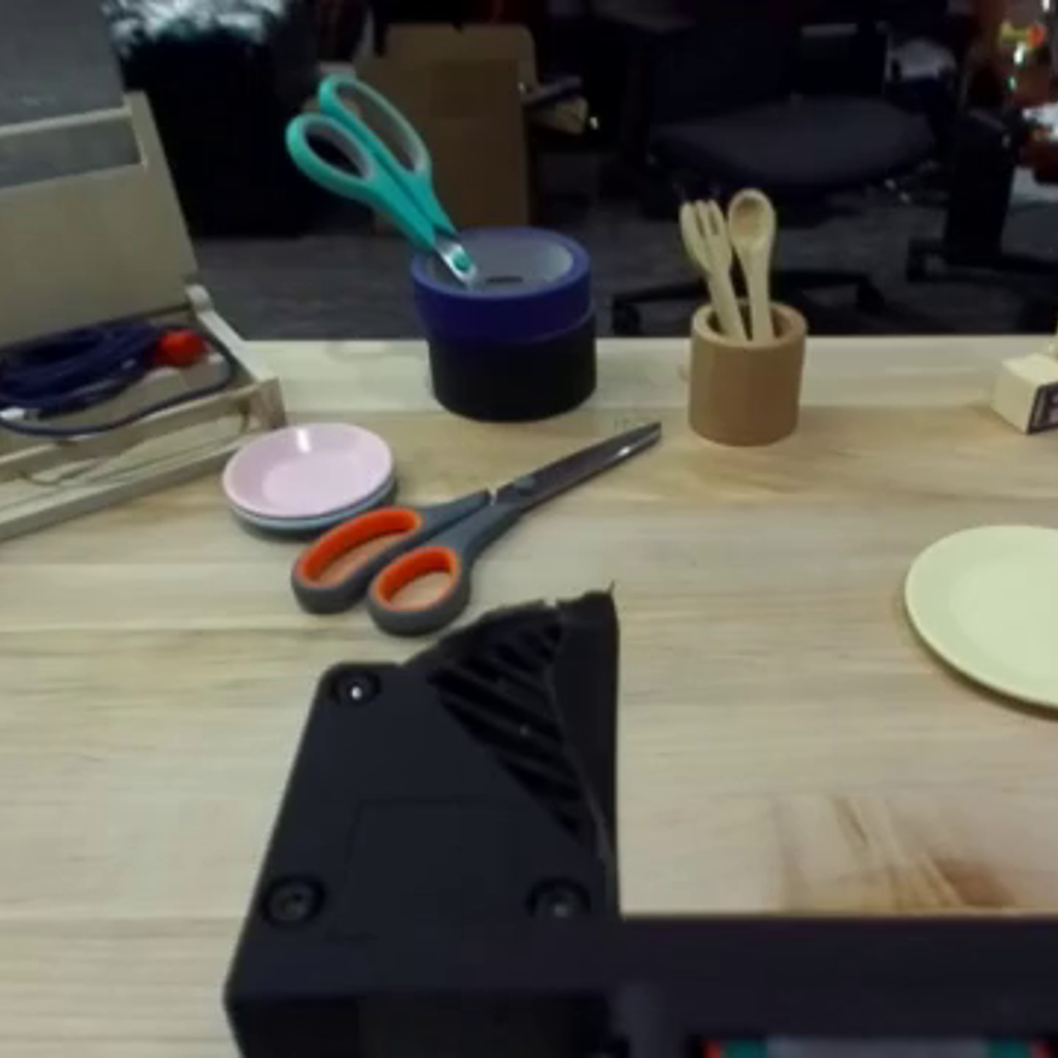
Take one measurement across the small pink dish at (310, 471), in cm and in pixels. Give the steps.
Physical span ≈ 8.1 cm
Edges: (224, 471), (392, 471)
Span in pixels = 392 - 224 = 168 px
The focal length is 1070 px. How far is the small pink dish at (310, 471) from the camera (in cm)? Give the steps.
Depth = focal length × physical span / span in pixels = 1070 × 8.1 / 168 = 51.6 cm
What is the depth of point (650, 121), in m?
2.165
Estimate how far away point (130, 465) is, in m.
0.530
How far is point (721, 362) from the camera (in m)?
0.538
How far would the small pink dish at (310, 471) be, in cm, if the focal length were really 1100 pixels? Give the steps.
Depth = focal length × physical span / span in pixels = 1100 × 8.1 / 168 = 53.0 cm
